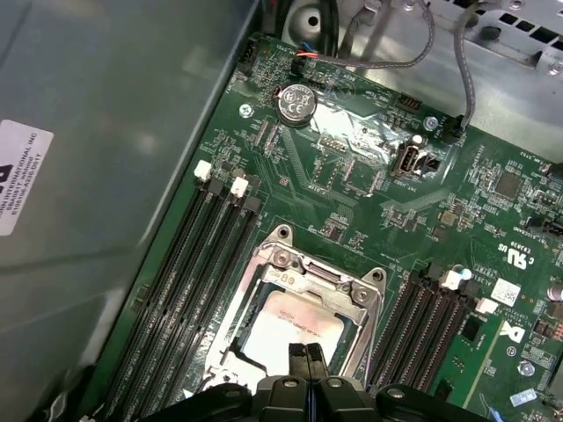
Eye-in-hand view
Question: How much farther off is the surface at column 326, row 358 than the surface at column 50, row 249?
Answer: 7 centimeters.

Question: distance from camera to the surface at column 423, row 200?
Answer: 19 centimeters.

Question: What is the depth value of the surface at column 436, row 331?
Answer: 18 centimeters.

Question: For this image, determine the depth of the surface at column 404, row 186.
Answer: 19 centimeters.

Question: How far into the scene is the surface at column 267, row 330, counting from the camera?
Answer: 18 centimeters.

Question: What's the distance to the surface at column 414, row 49 from the camera position?
Answer: 20 centimeters.

